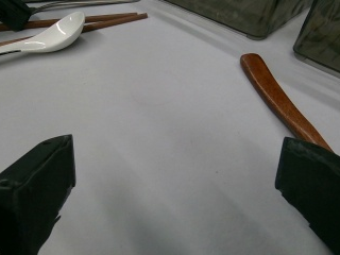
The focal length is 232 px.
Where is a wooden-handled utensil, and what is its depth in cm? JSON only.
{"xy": [276, 101], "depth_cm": 15.2}
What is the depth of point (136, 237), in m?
0.12
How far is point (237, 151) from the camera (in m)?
0.14
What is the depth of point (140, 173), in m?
0.14
